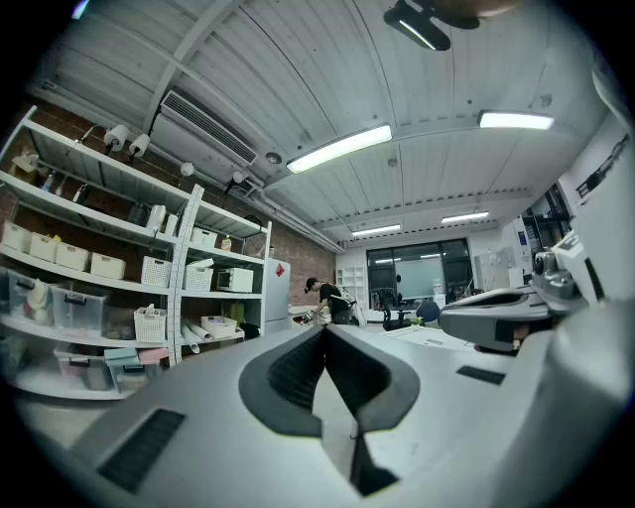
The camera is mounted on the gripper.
1. So how far away from us is the surface at (226, 172) in this picture (meters)? No need to be exact.
1.7
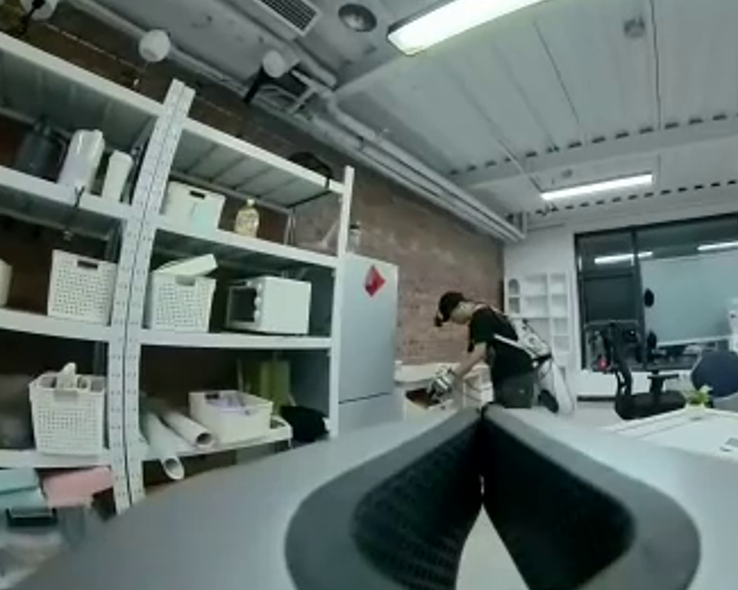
2. So how far away from us is the surface at (341, 112) in this picture (meters)? No need to be exact.
2.2
